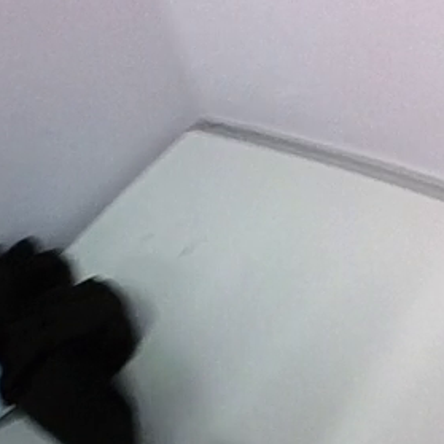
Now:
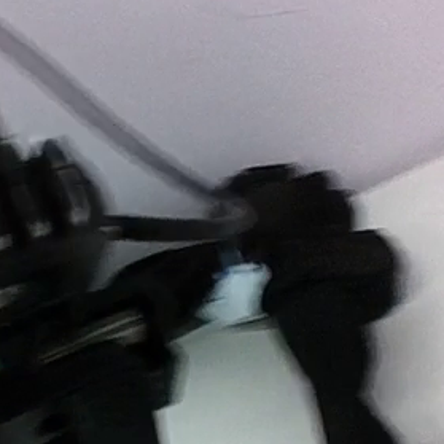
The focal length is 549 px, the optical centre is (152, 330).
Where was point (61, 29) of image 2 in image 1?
out of view
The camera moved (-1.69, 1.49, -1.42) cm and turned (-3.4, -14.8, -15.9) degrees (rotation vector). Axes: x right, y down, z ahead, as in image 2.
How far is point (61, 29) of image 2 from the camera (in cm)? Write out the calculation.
In image 1: out of view, so can't triangulate
Estimated depth: about 50.4 cm
